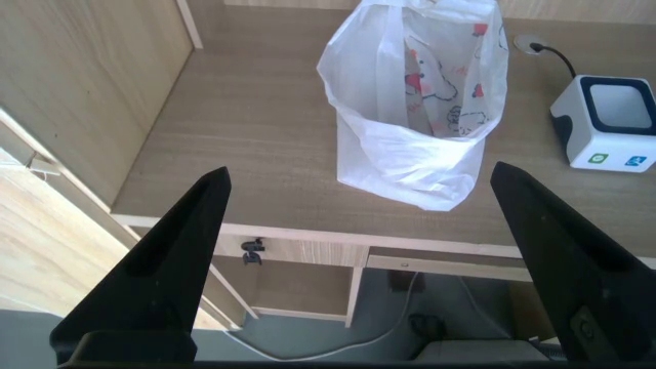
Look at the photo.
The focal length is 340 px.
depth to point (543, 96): 50.8 centimeters
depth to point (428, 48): 52.2 centimeters
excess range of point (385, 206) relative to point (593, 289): 32.3 centimeters
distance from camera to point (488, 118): 36.4 centimeters
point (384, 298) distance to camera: 101.9 centimeters
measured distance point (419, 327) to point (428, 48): 75.8 centimeters
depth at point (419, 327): 97.3 centimeters
